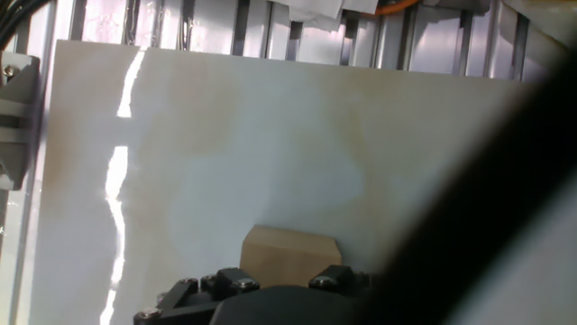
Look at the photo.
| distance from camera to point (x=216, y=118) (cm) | 30 |
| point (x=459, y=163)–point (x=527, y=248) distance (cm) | 8 |
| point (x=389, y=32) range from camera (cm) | 29 |
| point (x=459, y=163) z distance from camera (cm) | 29 |
